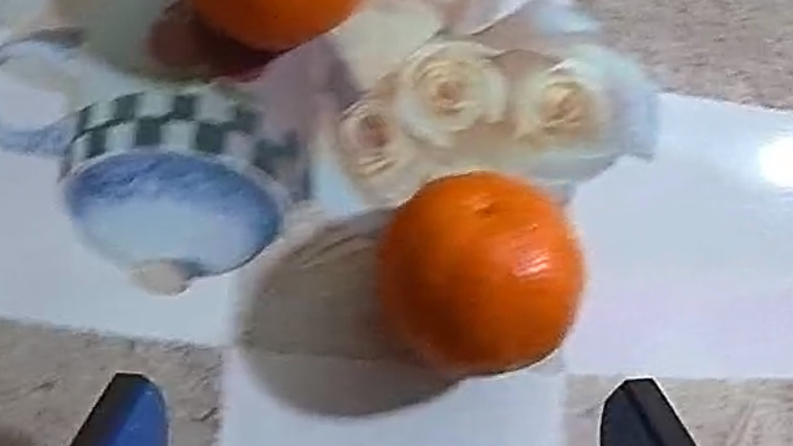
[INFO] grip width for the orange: 1.4 in
